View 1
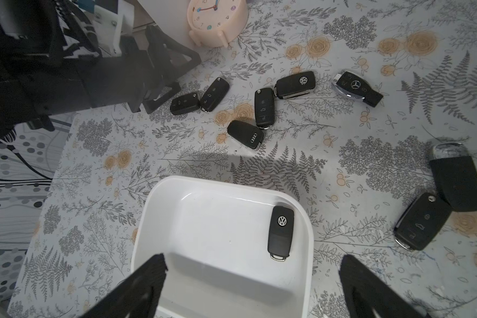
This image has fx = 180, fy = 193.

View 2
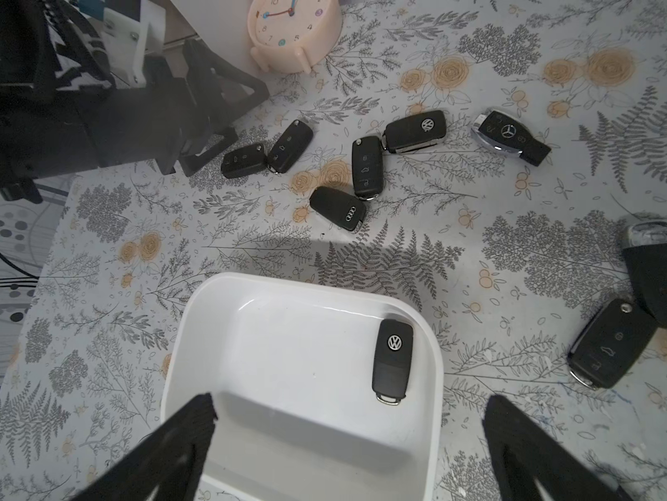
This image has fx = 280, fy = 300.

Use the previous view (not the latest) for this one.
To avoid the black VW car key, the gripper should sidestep left.
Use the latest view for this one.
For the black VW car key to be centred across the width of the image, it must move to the left.
